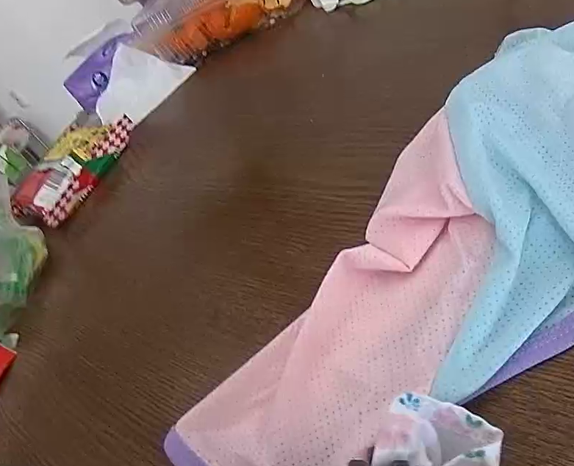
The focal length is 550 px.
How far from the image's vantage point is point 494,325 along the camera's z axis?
19.6 centimetres

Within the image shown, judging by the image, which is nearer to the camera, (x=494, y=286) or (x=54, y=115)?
(x=494, y=286)

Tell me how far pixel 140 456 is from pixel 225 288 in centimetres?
10.7

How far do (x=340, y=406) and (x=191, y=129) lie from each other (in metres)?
0.36

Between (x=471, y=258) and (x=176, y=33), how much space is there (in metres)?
0.55

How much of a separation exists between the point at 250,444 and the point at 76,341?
0.22 metres

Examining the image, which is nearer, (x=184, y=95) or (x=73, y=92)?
(x=184, y=95)

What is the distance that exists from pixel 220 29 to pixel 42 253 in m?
0.32

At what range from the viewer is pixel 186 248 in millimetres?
374

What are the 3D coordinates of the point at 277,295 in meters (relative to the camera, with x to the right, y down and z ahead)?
(-0.005, 0.033, 0.289)

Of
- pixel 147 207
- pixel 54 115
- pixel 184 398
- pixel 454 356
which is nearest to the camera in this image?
pixel 454 356

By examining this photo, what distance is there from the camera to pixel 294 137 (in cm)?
39.2

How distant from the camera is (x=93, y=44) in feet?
2.23

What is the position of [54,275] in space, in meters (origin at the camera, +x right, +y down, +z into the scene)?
(-0.220, 0.031, 0.483)

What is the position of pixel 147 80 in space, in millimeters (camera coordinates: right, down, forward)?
(-175, -192, 649)

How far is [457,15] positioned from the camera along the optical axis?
15.86 inches

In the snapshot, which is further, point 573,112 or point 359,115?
point 359,115

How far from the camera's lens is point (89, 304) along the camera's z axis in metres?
0.41

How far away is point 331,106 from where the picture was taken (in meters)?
0.40

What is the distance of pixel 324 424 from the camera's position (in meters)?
0.21

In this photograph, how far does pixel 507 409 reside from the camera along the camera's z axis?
0.18 metres

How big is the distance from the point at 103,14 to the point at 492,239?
108.2 centimetres

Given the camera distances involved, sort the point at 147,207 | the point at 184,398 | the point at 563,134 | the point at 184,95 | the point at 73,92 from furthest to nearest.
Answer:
the point at 73,92 > the point at 184,95 > the point at 147,207 > the point at 184,398 > the point at 563,134
